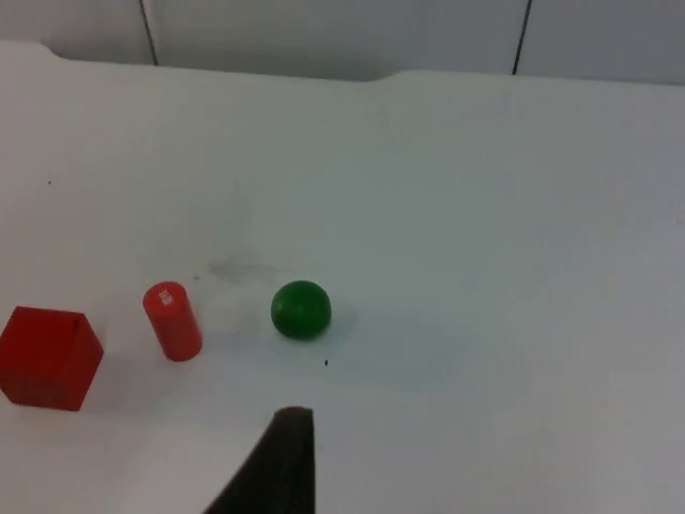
The real-world distance between the cube at <45, 357> and the ball at <301, 310> is approximately 0.17 m.
Side to side, the width of the ball at <301, 310> is about 0.04 m.
Edge to edge, the cylinder at <172, 320> spans 0.03 m.
